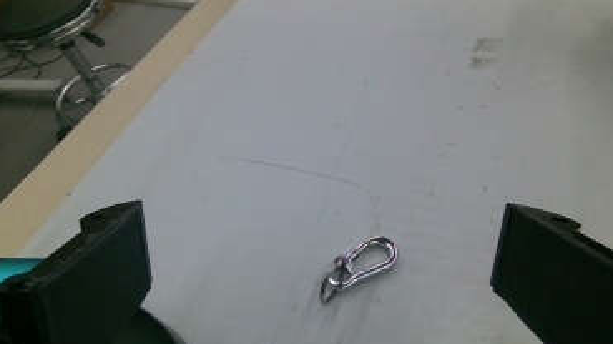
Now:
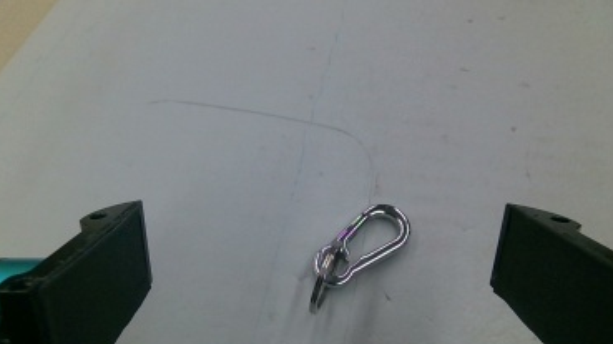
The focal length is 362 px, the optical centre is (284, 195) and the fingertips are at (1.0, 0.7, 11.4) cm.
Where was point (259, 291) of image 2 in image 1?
[287, 290]
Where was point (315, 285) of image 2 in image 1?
[326, 288]
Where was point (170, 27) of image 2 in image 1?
[237, 105]
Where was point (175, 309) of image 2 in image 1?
[227, 299]
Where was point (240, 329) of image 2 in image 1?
[271, 315]
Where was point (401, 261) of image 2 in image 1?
[390, 277]
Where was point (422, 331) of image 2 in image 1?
[401, 326]
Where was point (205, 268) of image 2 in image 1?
[250, 273]
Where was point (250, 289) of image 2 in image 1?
[280, 289]
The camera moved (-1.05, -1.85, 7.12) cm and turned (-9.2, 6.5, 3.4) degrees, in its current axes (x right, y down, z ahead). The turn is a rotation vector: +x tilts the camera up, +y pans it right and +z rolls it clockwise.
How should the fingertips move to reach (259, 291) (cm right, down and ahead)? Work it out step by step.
Match in image 1: (287, 290)
Lens distortion: small
Without the rotation = (287, 290) rotated by (9.2, -6.5, -3.4) degrees = (250, 231)
Disparity in y = 231 − 291 = -60 px
Pixels from centre = 231 − 195 = 36 px
Depth = (focal length × move down − pixels from centre × move ahead) / disparity = (362 × (-1.85) − 36 × 7.12) / (-60) = (-669.7 − 256.32) / (-60) = -926.02 / (-60) = 15.4 cm
Right of the camera = (x − centre x) × depth / focal length = (259 − 284) × 15.4 / 362 = -1.1 cm
Down from the camera = (y − centre y) × depth / focal length = (291 − 195) × 15.4 / 362 = 4.1 cm
From the fingertips = (right, down, depth) − fingertips = (-1.1, 4.1, 15.4) − (1.0, 0.7, 11.4) = (-2.1, 3.4, 4.0) cm
Between the fingers? no
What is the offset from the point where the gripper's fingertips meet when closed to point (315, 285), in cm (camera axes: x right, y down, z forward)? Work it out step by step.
Match in image 1: (326, 288)
Lens distortion: small
Without the rotation = (326, 288) rotated by (9.2, -6.5, -3.4) degrees = (288, 226)
Disparity in y = 226 − 285 = -59 px
Pixels from centre = 226 − 195 = 31 px
Depth = (focal length × move down − pixels from centre × move ahead) / disparity = (362 × (-1.85) − 31 × 7.12) / (-59) = (-669.7 − 220.72) / (-59) = -890.42 / (-59) = 15.1 cm
Right of the camera = (x − centre x) × depth / focal length = (315 − 284) × 15.1 / 362 = 1.3 cm
Down from the camera = (y − centre y) × depth / focal length = (285 − 195) × 15.1 / 362 = 3.8 cm
From the fingertips = (right, down, depth) − fingertips = (1.3, 3.8, 15.1) − (1.0, 0.7, 11.4) = (0.3, 3.1, 3.7) cm
Between the fingers? no
